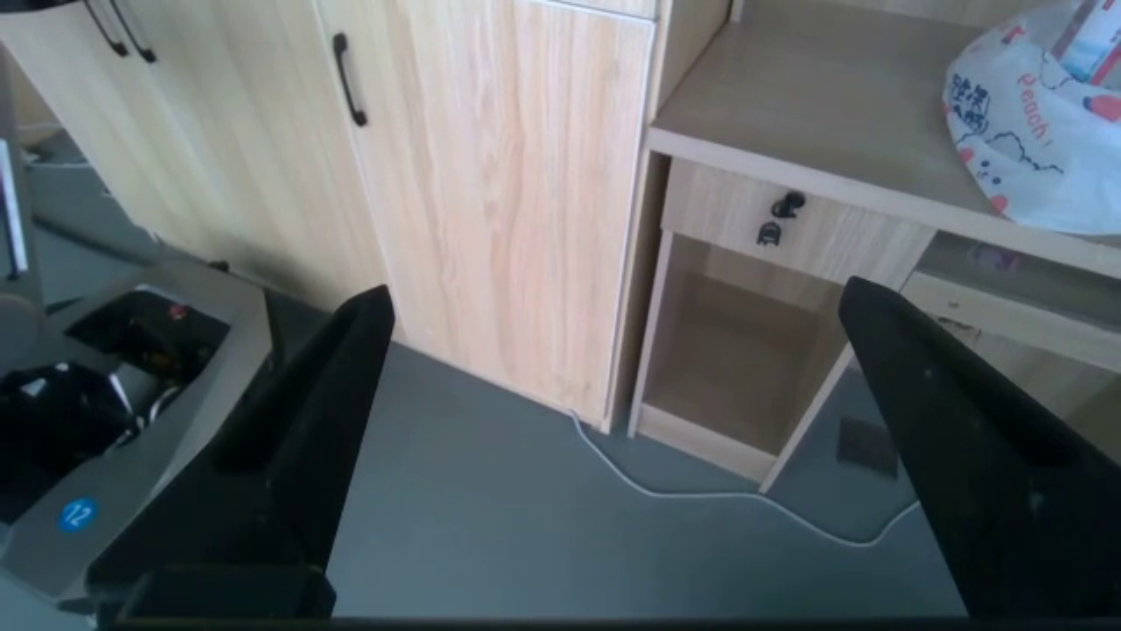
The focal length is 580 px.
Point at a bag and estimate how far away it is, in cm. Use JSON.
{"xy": [1034, 121], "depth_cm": 52.5}
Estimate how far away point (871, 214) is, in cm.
59.9
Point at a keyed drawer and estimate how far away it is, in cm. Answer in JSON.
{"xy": [831, 239], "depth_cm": 63.8}
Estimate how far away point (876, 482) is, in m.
1.07
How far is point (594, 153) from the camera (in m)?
0.67
